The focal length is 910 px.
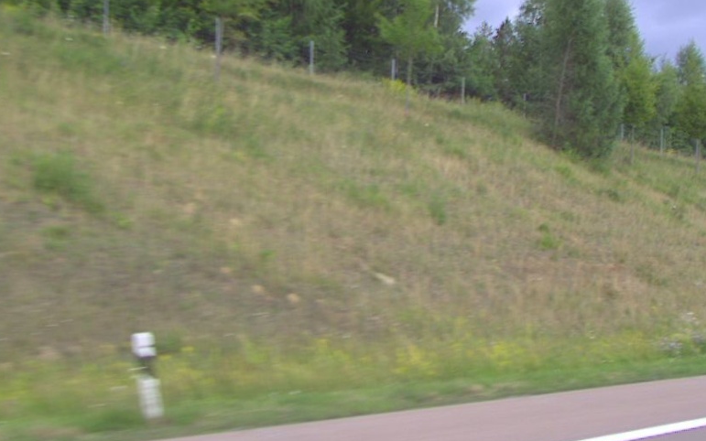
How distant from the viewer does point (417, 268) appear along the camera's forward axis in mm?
22140

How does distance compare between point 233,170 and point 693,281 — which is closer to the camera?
point 233,170

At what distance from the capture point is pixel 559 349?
1799 centimetres

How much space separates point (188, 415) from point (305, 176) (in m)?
16.2

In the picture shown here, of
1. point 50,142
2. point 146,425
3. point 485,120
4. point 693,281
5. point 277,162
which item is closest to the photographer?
point 146,425

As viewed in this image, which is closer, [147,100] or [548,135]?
[147,100]

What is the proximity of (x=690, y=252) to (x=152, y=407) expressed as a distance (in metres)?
28.0

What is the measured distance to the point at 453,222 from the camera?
1044 inches

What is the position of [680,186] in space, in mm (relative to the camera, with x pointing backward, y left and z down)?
(-46292, -16229, -1585)

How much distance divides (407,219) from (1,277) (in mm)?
12737

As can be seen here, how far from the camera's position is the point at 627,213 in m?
37.2

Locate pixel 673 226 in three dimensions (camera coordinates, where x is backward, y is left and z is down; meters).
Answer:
(-38.43, -13.22, 0.28)

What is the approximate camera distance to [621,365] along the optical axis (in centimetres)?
1645

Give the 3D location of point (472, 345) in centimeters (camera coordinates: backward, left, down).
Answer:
(-1839, -240, 244)

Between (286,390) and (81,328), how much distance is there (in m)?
3.43

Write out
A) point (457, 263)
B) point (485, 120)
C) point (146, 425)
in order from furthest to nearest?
point (485, 120) > point (457, 263) > point (146, 425)

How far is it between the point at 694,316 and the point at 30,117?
19.4 meters

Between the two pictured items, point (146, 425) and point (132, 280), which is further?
point (132, 280)

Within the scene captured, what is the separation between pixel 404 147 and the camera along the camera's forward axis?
3266cm

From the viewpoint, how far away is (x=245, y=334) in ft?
51.8

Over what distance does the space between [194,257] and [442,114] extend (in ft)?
82.8

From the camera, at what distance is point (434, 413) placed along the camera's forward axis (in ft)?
35.5

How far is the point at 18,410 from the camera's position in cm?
1029
